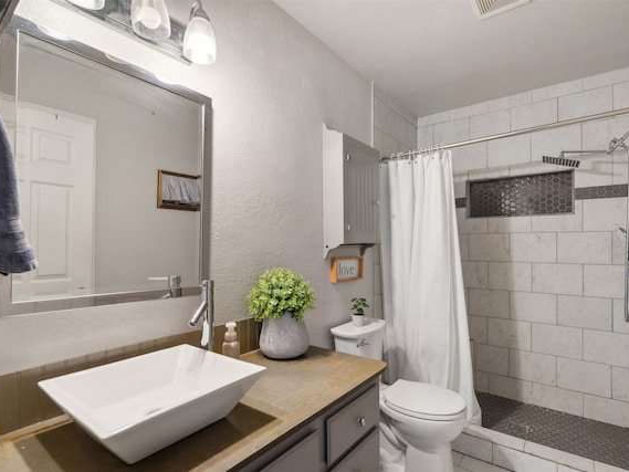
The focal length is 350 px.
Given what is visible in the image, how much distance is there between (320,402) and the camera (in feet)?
3.61

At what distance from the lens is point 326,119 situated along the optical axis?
7.00 ft

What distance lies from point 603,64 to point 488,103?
0.78m

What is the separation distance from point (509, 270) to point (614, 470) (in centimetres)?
142

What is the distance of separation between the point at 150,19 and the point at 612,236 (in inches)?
116

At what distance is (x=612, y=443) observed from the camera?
6.96 feet

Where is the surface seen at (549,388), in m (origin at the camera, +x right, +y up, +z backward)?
(1.76, -1.14, -2.60)

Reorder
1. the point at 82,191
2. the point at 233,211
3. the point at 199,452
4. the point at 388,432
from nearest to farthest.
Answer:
the point at 199,452 → the point at 82,191 → the point at 233,211 → the point at 388,432

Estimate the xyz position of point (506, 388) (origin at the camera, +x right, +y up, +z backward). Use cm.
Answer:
(153, -121, -278)

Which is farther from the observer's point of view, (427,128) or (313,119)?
(427,128)

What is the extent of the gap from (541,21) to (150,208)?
2192mm

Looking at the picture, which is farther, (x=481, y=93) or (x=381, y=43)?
(x=481, y=93)

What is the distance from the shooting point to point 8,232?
0.59 meters

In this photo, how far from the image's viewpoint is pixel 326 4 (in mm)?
1787

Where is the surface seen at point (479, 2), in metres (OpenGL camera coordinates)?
(0.81, 1.15, -1.72)

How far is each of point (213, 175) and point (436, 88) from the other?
6.69 feet

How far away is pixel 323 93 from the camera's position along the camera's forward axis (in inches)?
83.2

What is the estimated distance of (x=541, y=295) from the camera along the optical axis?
105 inches

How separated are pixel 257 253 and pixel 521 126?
2445 mm

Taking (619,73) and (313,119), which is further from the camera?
(619,73)

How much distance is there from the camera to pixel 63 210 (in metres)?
1.05

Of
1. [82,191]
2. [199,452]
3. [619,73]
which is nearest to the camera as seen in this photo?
[199,452]

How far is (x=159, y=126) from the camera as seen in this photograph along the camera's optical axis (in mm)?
1303
